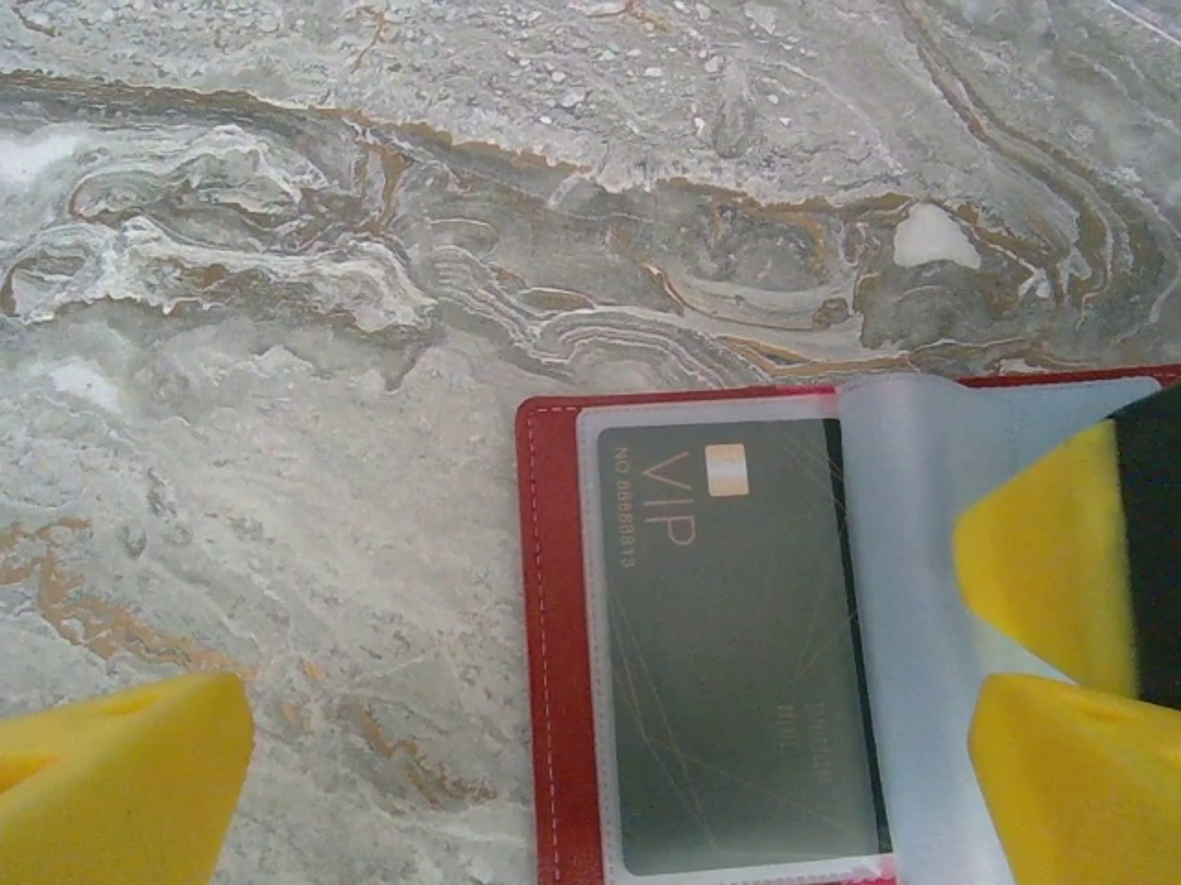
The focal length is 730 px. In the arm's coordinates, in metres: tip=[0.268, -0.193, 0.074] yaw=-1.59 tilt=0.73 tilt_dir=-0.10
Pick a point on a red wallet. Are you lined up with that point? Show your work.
Red wallet: at (556, 646)
Going straight down, the gripper lands at: (590, 692)
Offset right in the image ≈ -0.007 m
Offset up in the image ≈ 0.009 m
Image right, in the arm's axes = (cos(yaw), sin(yaw)) = (cos(-1.59), sin(-1.59)) = (-0.019, -1.000)
Image up, in the arm's axes = (-sin(yaw), cos(yaw)) = (1.000, -0.019)
Move = offset right × image right + offset up × image up = -0.007 × (-0.019, -1.000) + 0.009 × (1.000, -0.019) = (0.009, 0.007) m
Target = tip + move = (0.268, -0.193) + (0.009, 0.007) = (0.277, -0.186) m
Length of the move = √(0.009² + 0.007²) = 0.011 m
Lined up (within 0.02 m)? 0.011 < 0.02, so yes
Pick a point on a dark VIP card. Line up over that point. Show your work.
Dark VIP card: at (739, 646)
Going straight down, the gripper lands at: (590, 692)
Offset right in the image ≈ 0.030 m
Offset up in the image ≈ 0.009 m
Image right, in the arm's axes = (cos(yaw), sin(yaw)) = (cos(-1.59), sin(-1.59)) = (-0.019, -1.000)
Image up, in the arm's axes = (-sin(yaw), cos(yaw)) = (1.000, -0.019)
Move = offset right × image right + offset up × image up = 0.030 × (-0.019, -1.000) + 0.009 × (1.000, -0.019) = (0.008, -0.030) m
Target = tip + move = (0.268, -0.193) + (0.008, -0.030) = (0.276, -0.223) m
Length of the move = √(0.008² + (-0.030)²) = 0.031 m
Lined up before moving (within 0.02 m)? 0.031 ≥ 0.02, so no
